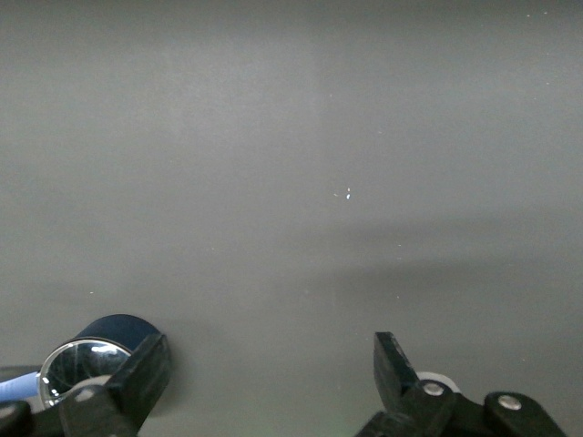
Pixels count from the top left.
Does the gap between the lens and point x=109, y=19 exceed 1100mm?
No
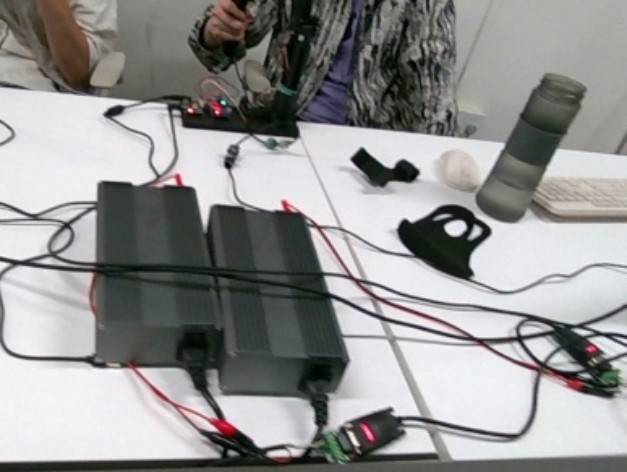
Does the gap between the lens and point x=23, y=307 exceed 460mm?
Yes
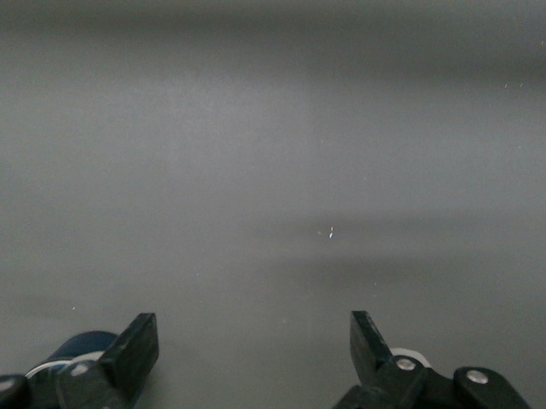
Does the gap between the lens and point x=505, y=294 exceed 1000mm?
No
